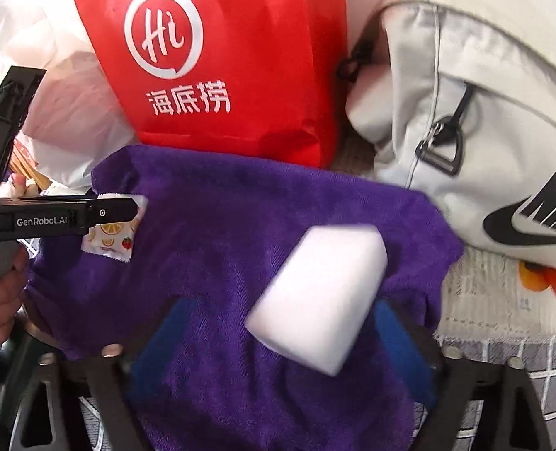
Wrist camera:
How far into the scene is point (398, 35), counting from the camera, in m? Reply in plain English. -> Point (398, 35) appears at a camera distance of 0.112 m.
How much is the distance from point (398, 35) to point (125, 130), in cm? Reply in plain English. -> The distance of point (398, 35) from point (125, 130) is about 31.3 cm.
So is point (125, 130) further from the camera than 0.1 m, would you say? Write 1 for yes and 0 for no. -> 1
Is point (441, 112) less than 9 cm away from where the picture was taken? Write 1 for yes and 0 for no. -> 0
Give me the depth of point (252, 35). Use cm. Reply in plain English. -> Point (252, 35) has a depth from the camera of 12.8 cm.
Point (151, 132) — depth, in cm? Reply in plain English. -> In this image, the depth of point (151, 132) is roughly 24.2 cm.
